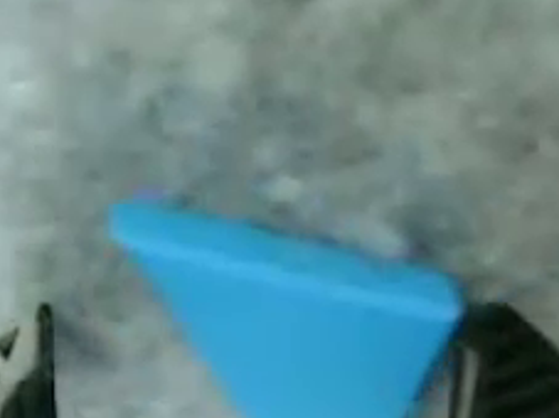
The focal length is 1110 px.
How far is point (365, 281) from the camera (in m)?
0.110
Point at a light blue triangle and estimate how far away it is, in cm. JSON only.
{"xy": [296, 338], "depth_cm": 11.3}
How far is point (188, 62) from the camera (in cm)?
10.2
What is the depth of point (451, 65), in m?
0.102
